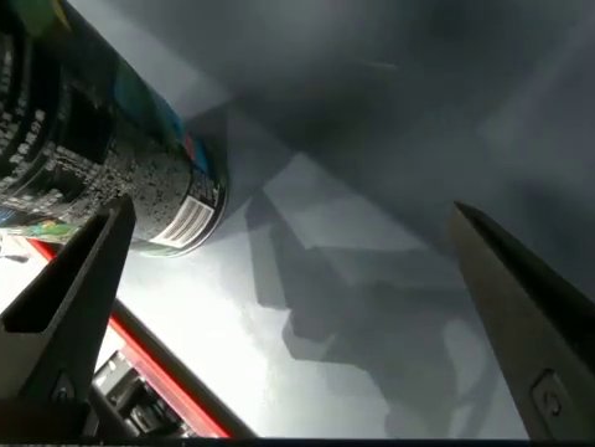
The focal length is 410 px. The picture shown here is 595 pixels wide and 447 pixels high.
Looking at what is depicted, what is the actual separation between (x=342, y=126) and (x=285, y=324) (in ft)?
0.35

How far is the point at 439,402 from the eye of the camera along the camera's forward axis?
0.19 meters

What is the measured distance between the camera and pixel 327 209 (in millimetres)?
208

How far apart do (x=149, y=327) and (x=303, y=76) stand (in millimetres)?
157

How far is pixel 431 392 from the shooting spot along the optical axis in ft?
0.63

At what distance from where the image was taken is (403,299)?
7.83 inches

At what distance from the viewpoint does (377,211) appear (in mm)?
206

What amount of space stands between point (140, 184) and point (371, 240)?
4.62 inches

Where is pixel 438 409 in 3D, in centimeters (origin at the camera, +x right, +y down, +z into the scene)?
(6.4, 8.4, 19.0)

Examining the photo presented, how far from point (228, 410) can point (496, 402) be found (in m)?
0.12

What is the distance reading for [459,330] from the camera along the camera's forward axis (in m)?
0.20

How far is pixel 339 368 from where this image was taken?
195 millimetres

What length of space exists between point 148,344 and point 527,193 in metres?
0.20

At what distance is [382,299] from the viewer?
0.20 metres

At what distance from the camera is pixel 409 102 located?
0.21 metres

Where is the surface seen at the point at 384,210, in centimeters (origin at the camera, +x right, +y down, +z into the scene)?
(4.3, -0.7, 20.6)

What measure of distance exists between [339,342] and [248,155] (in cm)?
10.6

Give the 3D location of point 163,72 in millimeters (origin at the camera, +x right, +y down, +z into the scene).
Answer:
(-78, -88, 229)
